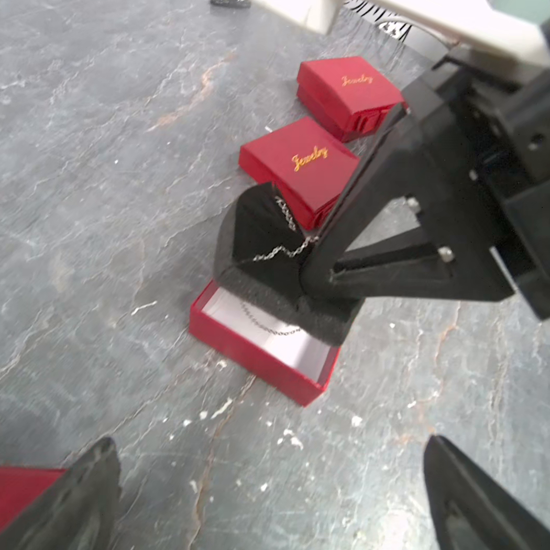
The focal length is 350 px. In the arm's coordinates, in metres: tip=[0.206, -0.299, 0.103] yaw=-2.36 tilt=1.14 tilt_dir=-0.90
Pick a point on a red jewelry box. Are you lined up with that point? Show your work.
Red jewelry box: at (299, 159)
Spot straight below the gripper: (223, 491)
Error right in the image: about 0.043 m
Error up in the image: about 0.215 m
Image right, in the arm's axes = (cos(yaw), sin(yaw)) = (cos(-2.36), sin(-2.36)) = (-0.710, -0.704)
Image up, in the arm's axes = (-sin(yaw), cos(yaw)) = (0.704, -0.710)
Move = error right * image right + error up * image up = 0.043 * (-0.710, -0.704) + 0.215 * (0.704, -0.710) = (0.121, -0.183) m
New position = tip + move = (0.206, -0.299) + (0.121, -0.183) = (0.327, -0.482) m
Distance to move = sqrt(0.121^2 + (-0.183)^2) = 0.219 m
Lined up (within 0.02 m)? 0.219 >= 0.02, so no
